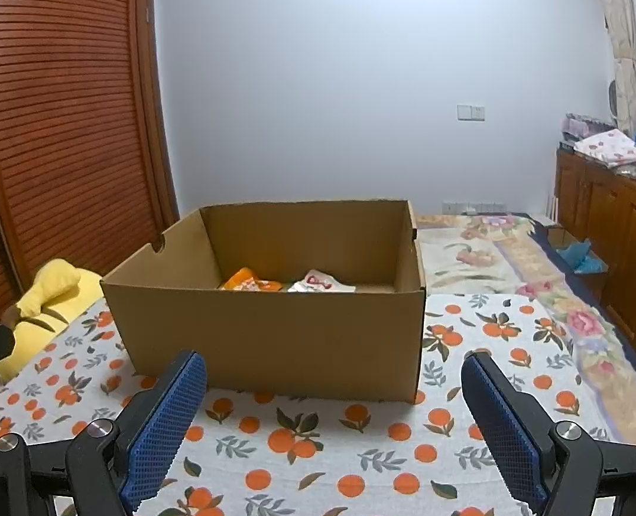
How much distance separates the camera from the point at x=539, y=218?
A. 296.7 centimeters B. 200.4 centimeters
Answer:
B
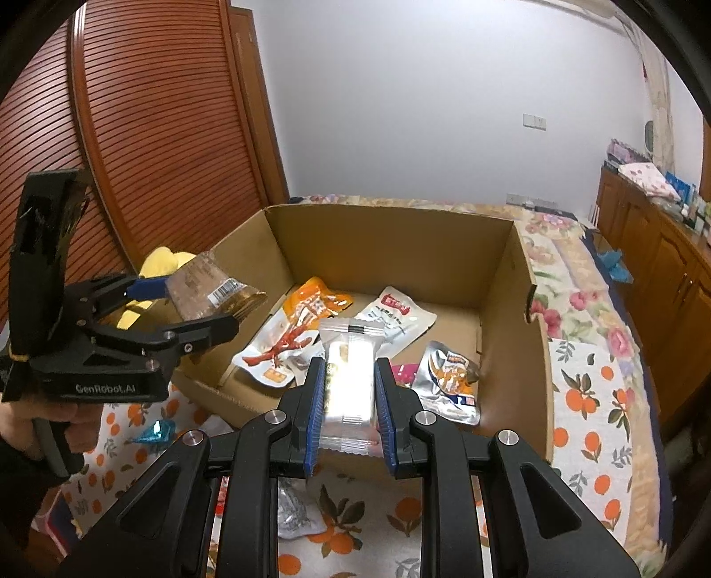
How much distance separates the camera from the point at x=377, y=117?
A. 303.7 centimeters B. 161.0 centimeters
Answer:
B
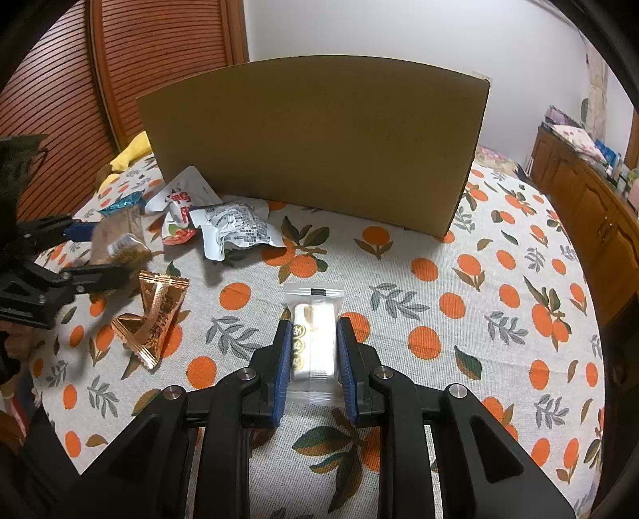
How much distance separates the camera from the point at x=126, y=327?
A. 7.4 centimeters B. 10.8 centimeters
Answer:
B
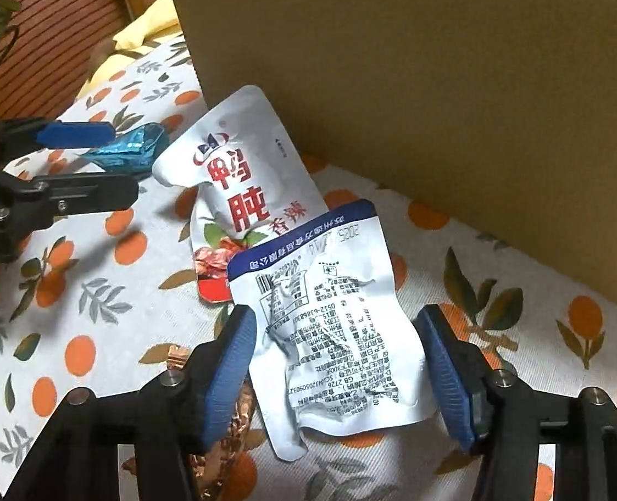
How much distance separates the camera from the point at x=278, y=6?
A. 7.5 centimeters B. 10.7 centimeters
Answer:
B
